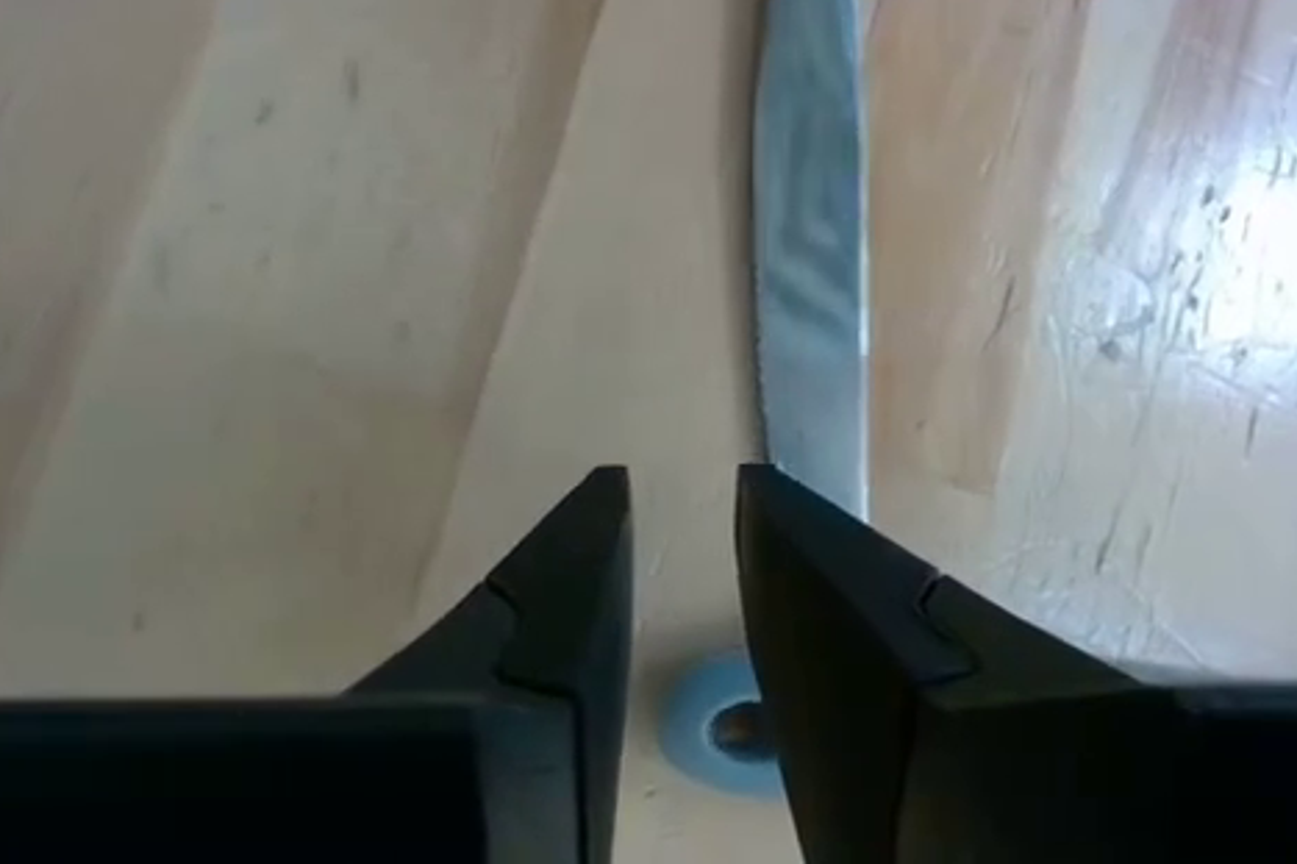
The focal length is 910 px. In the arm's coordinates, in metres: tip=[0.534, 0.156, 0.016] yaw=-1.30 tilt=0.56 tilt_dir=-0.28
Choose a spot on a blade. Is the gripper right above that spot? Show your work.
Blade: pixel (809, 226)
Going straight down, the gripper lands at: (646, 503)
Error right in the image ~ 0.026 m
Error up in the image ~ 0.042 m
Image right, in the arm's axes = (cos(yaw), sin(yaw)) = (cos(-1.30), sin(-1.30)) = (0.267, -0.964)
Image up, in the arm's axes = (-sin(yaw), cos(yaw)) = (0.964, 0.267)
Move = error right * image right + error up * image up = 0.026 * (0.267, -0.964) + 0.042 * (0.964, 0.267) = (0.047, -0.014) m
New position = tip + move = (0.534, 0.156) + (0.047, -0.014) = (0.581, 0.142) m
Distance to move = sqrt(0.047**2 + (-0.014)**2) = 0.049 m
Lined up (within 0.02 m)? 0.049 >= 0.02, so no
